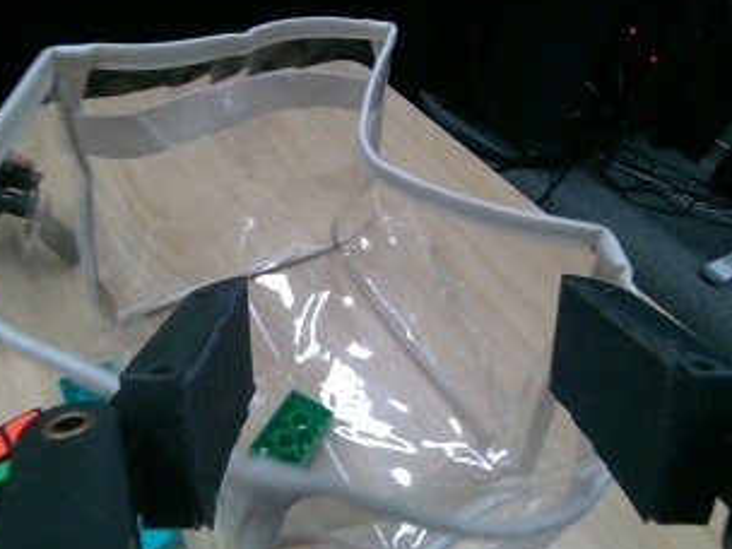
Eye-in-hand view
Q: Is it the surface at (27, 487) or the green brick seen at (292, 427) that's closer to the camera?
(A) the surface at (27, 487)
(B) the green brick seen at (292, 427)
A: (A)
Q: Is it the surface at (393, 13) or the surface at (205, 234) that's closer to the camera?
(A) the surface at (393, 13)
(B) the surface at (205, 234)
A: (B)
Q: Is it the surface at (13, 210) or the surface at (620, 184) that's closer to the camera?
(A) the surface at (13, 210)
(B) the surface at (620, 184)
A: (A)
Q: The surface at (680, 198) — depth?
(A) 676.0 cm
(B) 180.3 cm
(C) 349.1 cm
A: (B)
Q: How much distance separates the camera from the surface at (673, 145)?
(A) 202.7 cm
(B) 359.1 cm
A: (A)
